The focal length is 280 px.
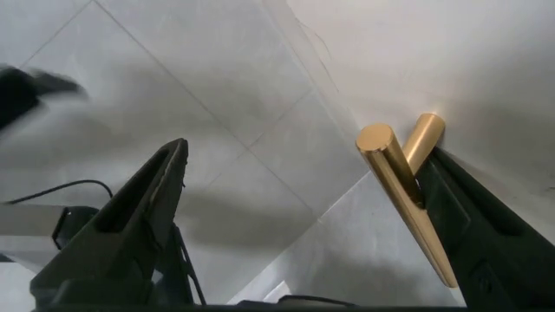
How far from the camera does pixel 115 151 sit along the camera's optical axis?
1.820ft

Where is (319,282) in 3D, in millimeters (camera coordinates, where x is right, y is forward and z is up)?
(127, 819, -372)

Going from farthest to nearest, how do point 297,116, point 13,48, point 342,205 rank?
point 342,205
point 297,116
point 13,48

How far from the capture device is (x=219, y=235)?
0.795 meters

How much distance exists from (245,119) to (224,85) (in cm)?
8.8

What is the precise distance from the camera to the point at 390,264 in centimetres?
74.0

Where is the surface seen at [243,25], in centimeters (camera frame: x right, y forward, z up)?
(-5.7, 49.4, 22.6)

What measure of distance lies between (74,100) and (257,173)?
1.330 ft

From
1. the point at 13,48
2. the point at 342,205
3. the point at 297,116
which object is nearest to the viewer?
the point at 13,48

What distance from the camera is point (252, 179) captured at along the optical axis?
72.2 cm

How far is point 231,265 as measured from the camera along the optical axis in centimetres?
88.2

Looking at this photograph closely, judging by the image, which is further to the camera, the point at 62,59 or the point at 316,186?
the point at 316,186

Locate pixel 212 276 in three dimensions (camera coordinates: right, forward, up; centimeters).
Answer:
(-19.7, 87.8, -38.2)

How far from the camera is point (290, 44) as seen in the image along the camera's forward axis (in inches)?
20.78

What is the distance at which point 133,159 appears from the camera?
57.9cm

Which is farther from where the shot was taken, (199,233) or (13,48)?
(199,233)

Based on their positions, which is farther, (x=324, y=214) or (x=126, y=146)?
(x=324, y=214)

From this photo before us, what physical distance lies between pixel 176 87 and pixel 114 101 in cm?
11.1

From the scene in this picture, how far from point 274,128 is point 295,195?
0.804 feet

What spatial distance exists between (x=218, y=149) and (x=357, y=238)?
49.0 cm

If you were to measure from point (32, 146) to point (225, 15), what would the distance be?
1.355ft

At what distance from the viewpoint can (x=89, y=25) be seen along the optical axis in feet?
1.414

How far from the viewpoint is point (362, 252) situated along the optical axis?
0.796 meters
